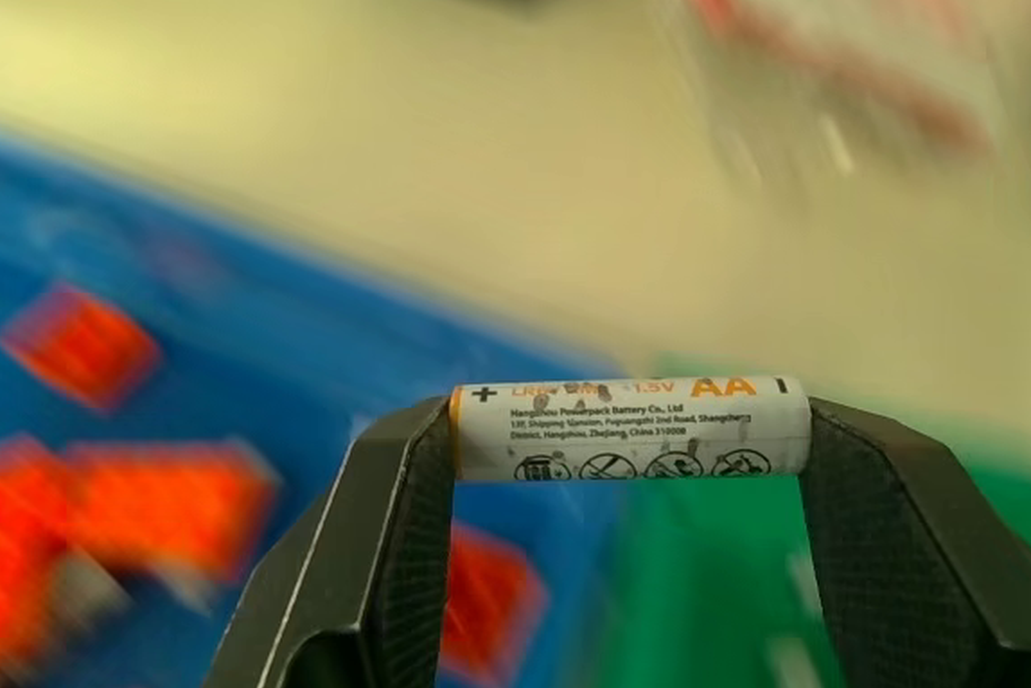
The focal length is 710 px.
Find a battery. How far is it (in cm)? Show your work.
Pixel: (629, 428)
Opposite edges: (457, 433), (811, 424)
Span in the image = sqrt((811 - 457)^2 + (433 - 424)^2) = 354 px
Real span ≈ 4.6 cm
Distance from the camera = focal length * real span / span in the image = 710 * 4.6 / 354 = 9.2 cm
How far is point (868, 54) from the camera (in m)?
0.287
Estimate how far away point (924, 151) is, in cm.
30.9
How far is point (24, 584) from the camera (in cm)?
19.2
